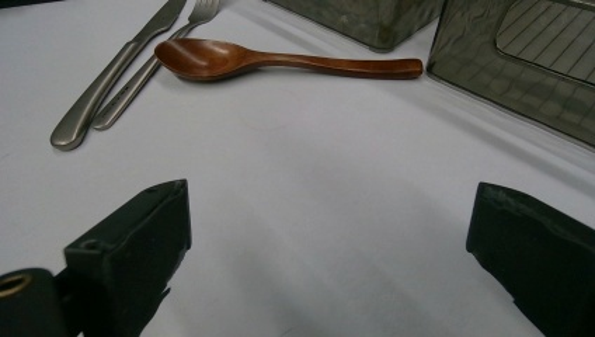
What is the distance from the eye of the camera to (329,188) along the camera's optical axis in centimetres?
15.4

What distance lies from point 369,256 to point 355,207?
0.081ft

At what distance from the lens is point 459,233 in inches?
5.29

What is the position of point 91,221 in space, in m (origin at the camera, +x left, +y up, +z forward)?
(0.103, -0.027, 0.152)

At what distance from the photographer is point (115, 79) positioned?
0.722 feet

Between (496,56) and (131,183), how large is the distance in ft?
0.691

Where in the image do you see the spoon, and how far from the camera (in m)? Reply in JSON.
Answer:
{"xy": [281, 62], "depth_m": 0.207}

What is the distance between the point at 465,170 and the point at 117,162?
0.624ft

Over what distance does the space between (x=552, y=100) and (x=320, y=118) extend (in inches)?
4.82

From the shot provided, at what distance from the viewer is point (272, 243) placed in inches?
5.44

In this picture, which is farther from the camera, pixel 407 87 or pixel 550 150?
pixel 407 87

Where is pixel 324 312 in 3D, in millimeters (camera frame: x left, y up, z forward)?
(-11, -56, 119)

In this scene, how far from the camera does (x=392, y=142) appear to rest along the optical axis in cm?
16.9

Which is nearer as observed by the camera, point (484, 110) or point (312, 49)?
point (484, 110)

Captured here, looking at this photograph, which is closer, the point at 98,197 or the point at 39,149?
the point at 98,197

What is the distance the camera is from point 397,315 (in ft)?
0.382

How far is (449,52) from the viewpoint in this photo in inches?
7.19

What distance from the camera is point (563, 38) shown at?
143 millimetres
